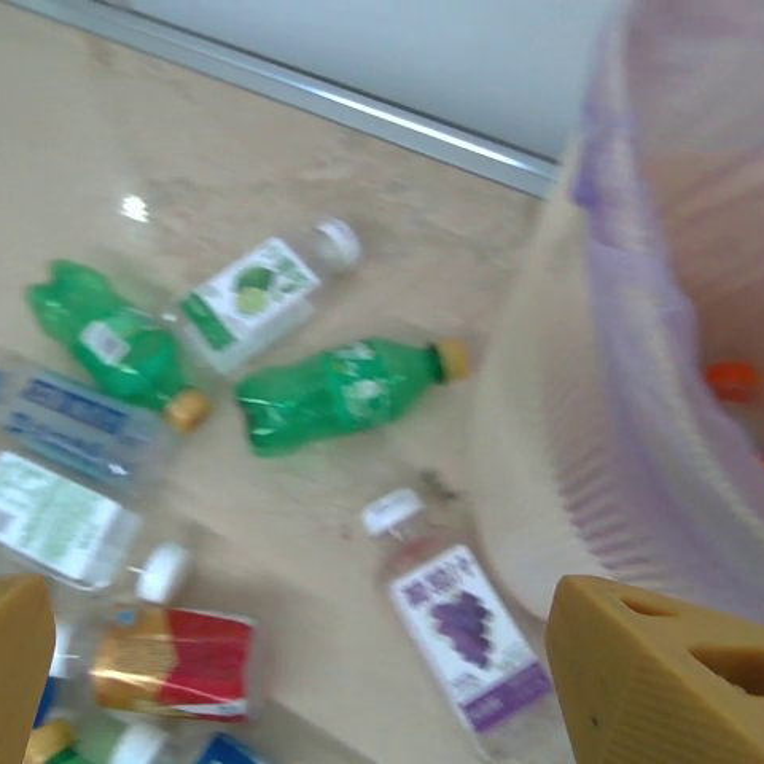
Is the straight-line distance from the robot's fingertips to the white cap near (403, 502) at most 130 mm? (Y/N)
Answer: N.
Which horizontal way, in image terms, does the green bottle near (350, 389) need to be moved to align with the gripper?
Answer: Left.
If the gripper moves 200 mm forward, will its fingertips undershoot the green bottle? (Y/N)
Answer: Y.
